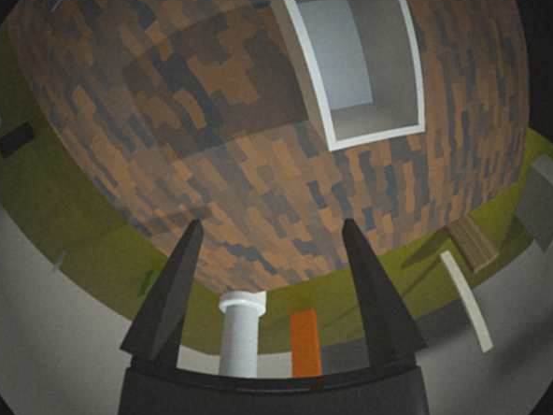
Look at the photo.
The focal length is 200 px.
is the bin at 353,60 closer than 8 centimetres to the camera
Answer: nope
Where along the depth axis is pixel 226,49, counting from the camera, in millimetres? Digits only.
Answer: 124
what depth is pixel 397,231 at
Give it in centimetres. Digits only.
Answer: 25.3
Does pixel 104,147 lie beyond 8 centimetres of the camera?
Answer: yep
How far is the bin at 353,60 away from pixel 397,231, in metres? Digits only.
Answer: 0.225
